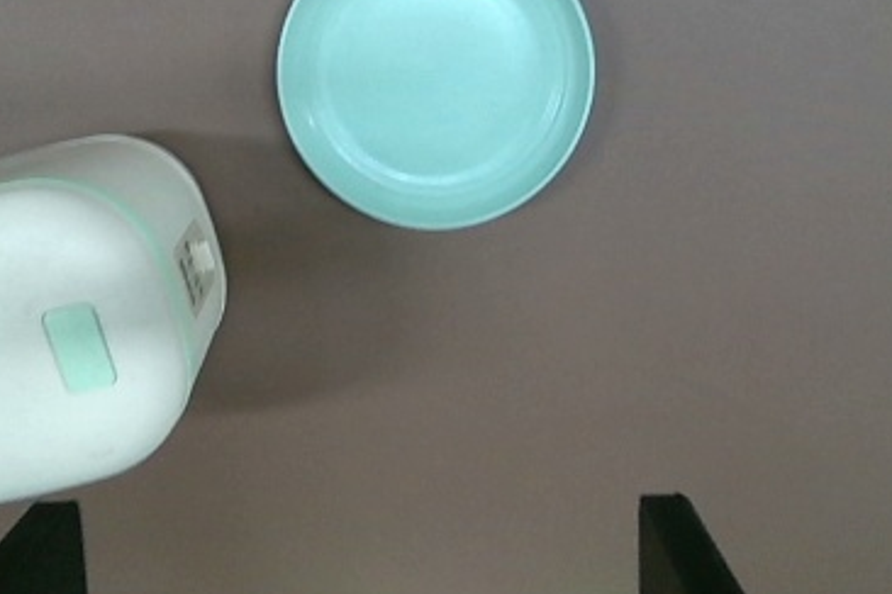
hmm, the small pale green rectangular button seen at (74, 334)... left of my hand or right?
left
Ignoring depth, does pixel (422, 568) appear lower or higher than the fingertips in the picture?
lower
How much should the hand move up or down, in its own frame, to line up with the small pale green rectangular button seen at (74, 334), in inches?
down by 2.7
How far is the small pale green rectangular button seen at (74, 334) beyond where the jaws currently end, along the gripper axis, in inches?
11.7
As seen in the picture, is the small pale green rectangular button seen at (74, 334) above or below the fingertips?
above
